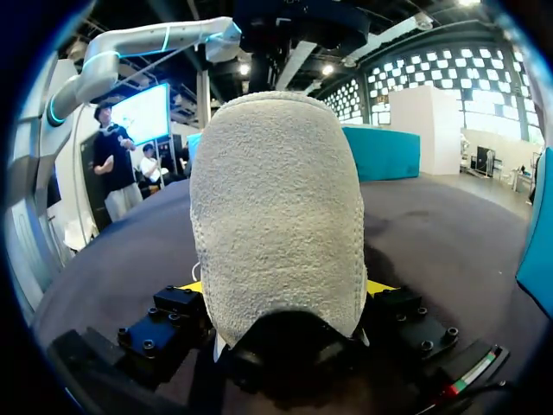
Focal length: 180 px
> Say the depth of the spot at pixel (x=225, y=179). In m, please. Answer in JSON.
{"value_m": 0.058}
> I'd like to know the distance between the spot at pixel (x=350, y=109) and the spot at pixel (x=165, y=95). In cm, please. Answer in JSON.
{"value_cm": 617.7}
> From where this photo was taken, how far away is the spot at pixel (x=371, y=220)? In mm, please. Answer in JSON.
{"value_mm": 237}
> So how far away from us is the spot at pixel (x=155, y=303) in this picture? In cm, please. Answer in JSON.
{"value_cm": 6.1}
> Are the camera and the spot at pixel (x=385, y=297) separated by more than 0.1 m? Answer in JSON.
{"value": false}
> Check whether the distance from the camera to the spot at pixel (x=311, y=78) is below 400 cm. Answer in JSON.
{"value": false}
